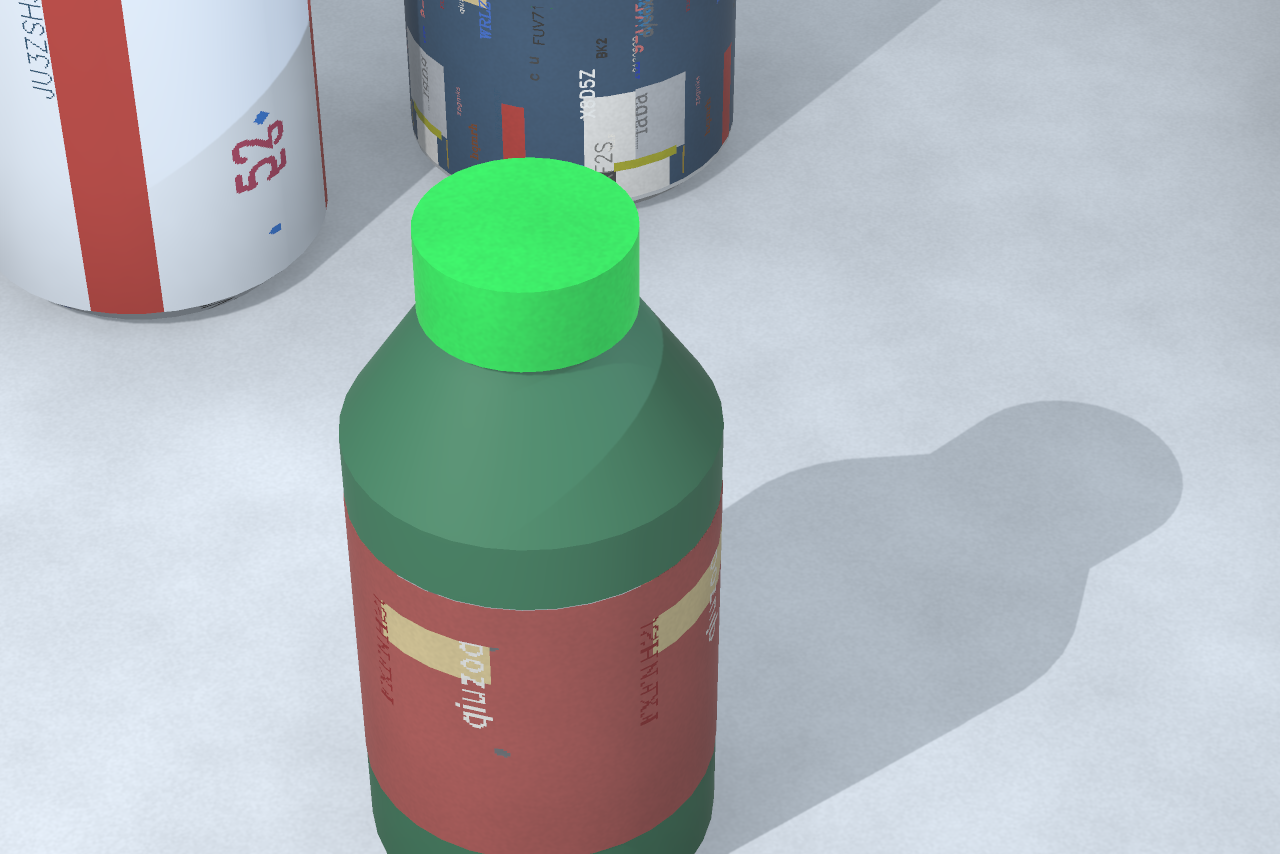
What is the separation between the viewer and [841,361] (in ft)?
1.702

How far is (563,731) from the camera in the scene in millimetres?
390

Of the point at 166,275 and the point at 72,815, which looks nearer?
the point at 72,815

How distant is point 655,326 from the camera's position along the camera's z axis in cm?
37.9

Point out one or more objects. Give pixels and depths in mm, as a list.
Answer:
- bottle (534, 534): 367 mm

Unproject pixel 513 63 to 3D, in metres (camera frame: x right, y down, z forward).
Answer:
(-0.024, -0.069, 0.529)

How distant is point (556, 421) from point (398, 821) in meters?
0.082

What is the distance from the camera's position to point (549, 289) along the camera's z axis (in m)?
0.355

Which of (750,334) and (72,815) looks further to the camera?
(750,334)

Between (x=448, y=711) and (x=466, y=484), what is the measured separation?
0.040 metres

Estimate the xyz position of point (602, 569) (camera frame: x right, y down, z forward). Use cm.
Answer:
(-0.5, 1.9, 37.2)

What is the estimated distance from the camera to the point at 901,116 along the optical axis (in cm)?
58.1

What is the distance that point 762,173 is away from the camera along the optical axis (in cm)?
56.5

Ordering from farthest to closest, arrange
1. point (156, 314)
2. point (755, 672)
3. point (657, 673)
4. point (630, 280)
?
point (156, 314)
point (755, 672)
point (657, 673)
point (630, 280)

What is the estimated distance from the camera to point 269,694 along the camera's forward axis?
1.487ft

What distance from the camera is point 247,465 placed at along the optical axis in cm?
49.6

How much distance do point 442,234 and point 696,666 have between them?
0.077m

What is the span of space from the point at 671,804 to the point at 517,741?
0.033m
